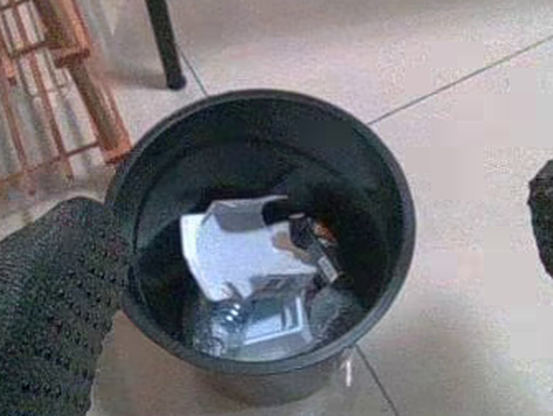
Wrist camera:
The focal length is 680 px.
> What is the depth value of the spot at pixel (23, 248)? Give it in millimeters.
77 millimeters
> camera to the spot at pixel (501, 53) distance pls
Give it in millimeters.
864 millimeters
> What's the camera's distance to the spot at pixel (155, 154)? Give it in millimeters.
560 millimeters
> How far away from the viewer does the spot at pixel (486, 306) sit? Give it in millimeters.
723 millimeters
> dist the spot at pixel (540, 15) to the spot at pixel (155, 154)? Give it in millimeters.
601 millimeters
